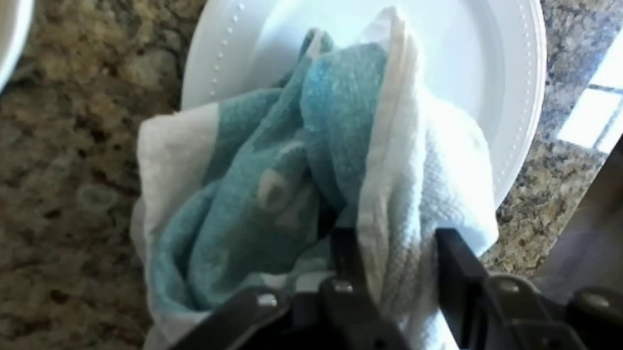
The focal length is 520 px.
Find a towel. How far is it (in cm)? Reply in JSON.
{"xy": [340, 144], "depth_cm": 15.8}
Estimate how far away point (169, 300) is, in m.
0.163
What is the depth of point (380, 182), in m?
0.149
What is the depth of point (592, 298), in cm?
12.0
